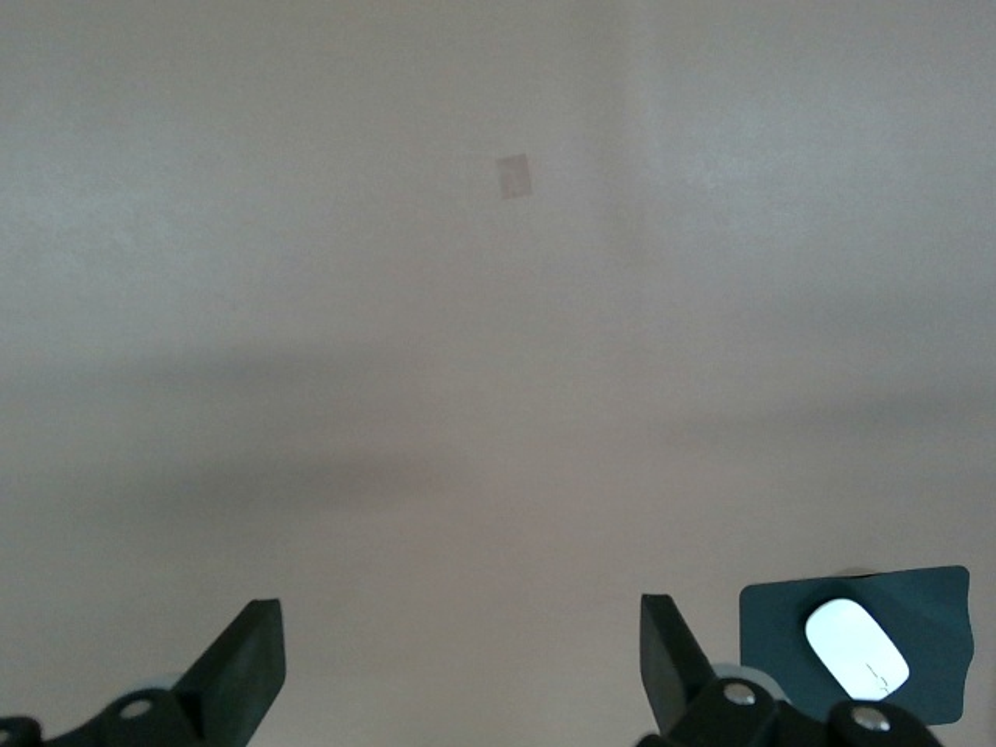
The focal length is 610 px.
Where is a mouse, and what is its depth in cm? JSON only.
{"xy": [845, 637], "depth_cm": 51.6}
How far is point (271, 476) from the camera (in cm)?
49.0
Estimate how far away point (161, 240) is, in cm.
45.2
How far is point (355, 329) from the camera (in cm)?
46.9
